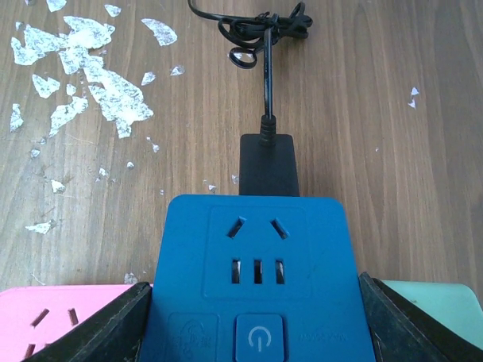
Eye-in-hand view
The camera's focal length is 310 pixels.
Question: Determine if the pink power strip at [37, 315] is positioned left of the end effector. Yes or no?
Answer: Yes

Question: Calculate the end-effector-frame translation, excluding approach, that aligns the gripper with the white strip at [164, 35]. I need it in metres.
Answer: 0.061 metres left and 0.074 metres up, then it's aligned.

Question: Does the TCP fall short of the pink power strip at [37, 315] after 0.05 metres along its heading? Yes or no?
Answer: No

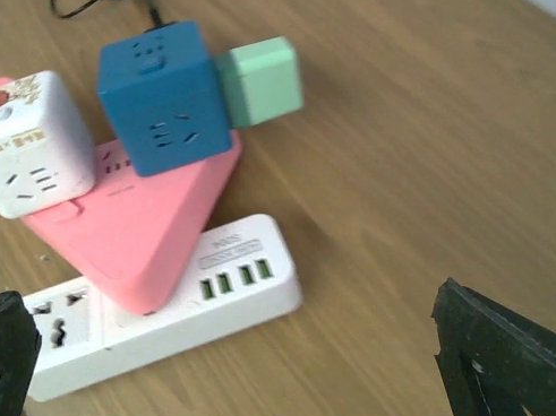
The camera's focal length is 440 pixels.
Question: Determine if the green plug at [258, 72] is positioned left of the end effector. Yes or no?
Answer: No

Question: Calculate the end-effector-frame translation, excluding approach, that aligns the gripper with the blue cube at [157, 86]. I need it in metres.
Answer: 0.038 metres left and 0.008 metres up, then it's aligned.

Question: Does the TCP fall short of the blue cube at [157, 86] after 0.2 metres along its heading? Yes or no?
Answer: No

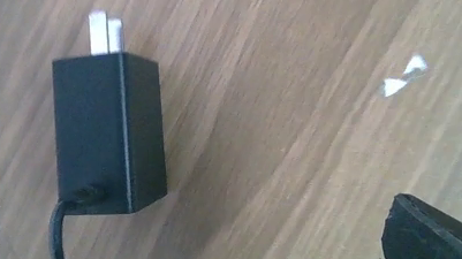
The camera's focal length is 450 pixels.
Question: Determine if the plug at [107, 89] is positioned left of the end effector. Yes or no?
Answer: Yes

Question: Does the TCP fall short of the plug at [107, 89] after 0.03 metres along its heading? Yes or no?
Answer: Yes

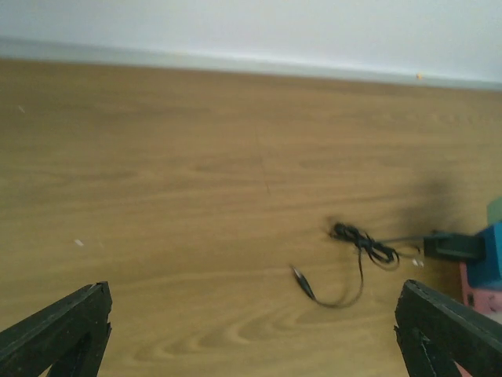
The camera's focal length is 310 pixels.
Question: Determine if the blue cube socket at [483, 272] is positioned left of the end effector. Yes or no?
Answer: No

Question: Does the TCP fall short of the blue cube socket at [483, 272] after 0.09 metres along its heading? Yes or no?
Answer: Yes

